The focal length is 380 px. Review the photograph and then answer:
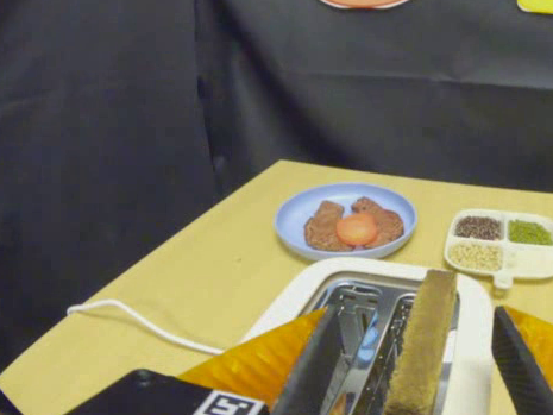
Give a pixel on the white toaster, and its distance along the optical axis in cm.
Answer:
(463, 407), 13.0 cm

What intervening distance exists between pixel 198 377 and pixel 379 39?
72.4 cm

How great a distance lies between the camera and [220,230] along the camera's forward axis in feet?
1.896

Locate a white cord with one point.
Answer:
[137, 316]

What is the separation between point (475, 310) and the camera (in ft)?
0.593

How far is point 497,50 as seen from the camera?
554 millimetres

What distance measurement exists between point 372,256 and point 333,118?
41.4cm

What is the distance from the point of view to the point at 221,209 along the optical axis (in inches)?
25.05

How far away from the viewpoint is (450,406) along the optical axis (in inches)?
5.19

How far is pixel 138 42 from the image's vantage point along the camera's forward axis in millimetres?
718

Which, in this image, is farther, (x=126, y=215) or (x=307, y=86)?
(x=126, y=215)

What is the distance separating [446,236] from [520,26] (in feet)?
1.531

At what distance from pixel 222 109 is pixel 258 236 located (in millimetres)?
453

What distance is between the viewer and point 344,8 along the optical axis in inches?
25.81

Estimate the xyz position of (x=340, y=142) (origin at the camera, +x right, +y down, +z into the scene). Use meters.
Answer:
(0.133, -0.156, 0.782)

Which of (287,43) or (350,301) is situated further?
(287,43)

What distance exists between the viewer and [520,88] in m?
0.565

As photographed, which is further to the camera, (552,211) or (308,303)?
(552,211)

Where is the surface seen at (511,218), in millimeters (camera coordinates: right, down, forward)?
(343, 28, 492)
